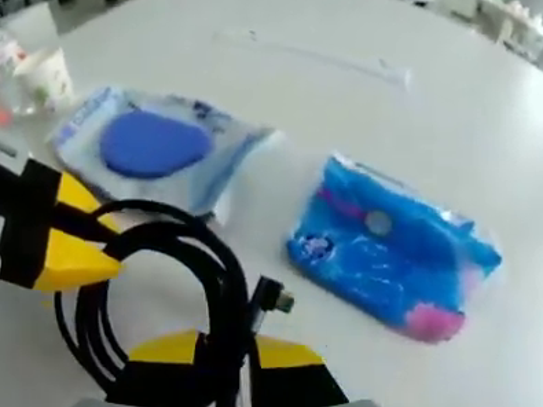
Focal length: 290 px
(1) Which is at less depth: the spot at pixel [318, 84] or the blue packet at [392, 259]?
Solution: The blue packet at [392, 259].
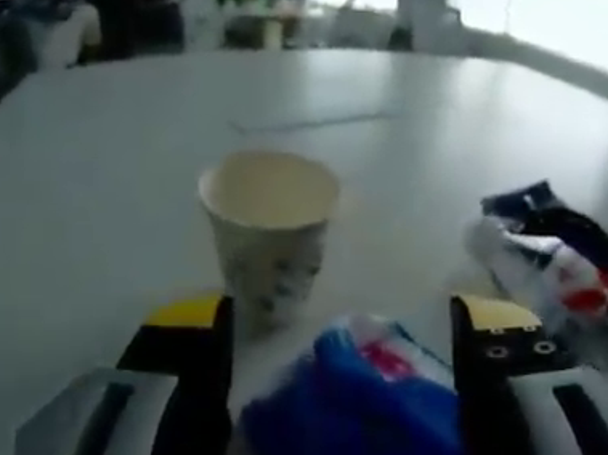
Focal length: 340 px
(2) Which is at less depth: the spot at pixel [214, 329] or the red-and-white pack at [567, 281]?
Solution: The spot at pixel [214, 329].
